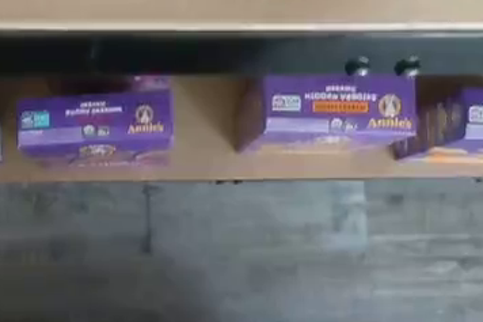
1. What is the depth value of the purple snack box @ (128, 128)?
Close to 0.727 m.
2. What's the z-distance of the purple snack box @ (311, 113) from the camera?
Approximately 0.733 m.
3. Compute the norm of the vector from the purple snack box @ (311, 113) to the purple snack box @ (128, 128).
approx 0.165 m
